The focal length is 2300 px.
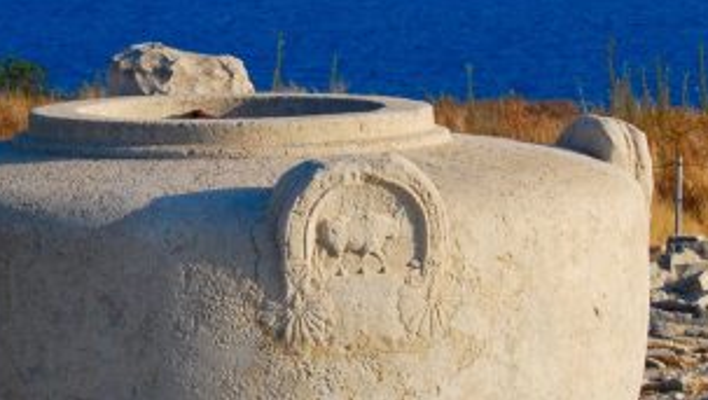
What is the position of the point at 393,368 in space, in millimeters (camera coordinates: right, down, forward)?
(101, 428, 5847)

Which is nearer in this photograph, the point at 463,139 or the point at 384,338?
the point at 384,338

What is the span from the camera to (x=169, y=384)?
5.79m

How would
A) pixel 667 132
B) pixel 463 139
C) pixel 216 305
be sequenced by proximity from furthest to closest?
pixel 667 132 > pixel 463 139 > pixel 216 305

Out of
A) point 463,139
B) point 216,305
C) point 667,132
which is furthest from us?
point 667,132

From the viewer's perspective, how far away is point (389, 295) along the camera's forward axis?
5798 millimetres

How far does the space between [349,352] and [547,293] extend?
1.99 feet

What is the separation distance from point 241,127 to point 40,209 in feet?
2.16

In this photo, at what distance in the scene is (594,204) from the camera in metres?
6.29

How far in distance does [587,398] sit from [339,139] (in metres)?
0.98

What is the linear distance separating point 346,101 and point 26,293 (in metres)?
1.66

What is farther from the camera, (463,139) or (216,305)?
(463,139)

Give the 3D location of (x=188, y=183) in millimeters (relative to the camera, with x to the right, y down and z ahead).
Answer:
(-428, -43, 5920)

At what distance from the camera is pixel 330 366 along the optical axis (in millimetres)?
5800

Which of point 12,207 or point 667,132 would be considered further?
point 667,132

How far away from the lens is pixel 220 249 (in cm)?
574

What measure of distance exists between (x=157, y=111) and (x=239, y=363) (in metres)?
1.79

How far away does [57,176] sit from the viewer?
6092 millimetres

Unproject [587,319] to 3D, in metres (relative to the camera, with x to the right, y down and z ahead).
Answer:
(0.63, 0.32, 6.23)

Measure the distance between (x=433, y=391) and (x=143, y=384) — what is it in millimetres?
745

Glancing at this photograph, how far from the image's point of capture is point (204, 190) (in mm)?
5867

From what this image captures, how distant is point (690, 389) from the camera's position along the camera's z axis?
10.5 meters

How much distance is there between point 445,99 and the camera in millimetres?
21921
